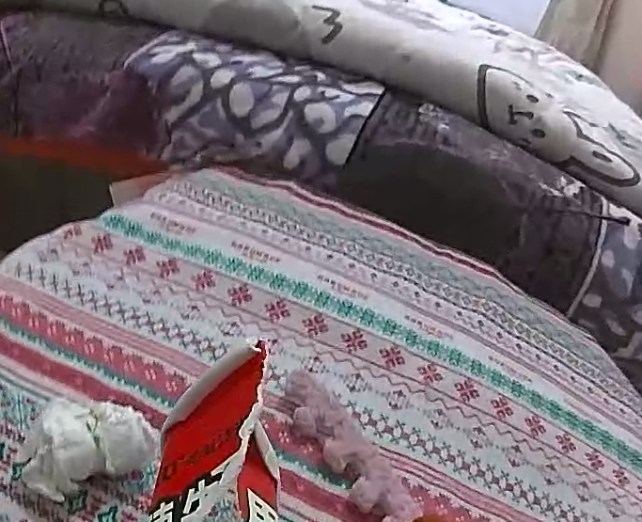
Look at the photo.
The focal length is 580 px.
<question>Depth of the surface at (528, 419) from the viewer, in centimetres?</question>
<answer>About 38.1 cm.</answer>
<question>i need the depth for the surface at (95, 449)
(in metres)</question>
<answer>About 0.245 m.</answer>
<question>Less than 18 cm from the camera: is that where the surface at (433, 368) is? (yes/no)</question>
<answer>No.</answer>
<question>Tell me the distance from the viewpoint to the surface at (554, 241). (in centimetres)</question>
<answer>About 55.6 cm.</answer>
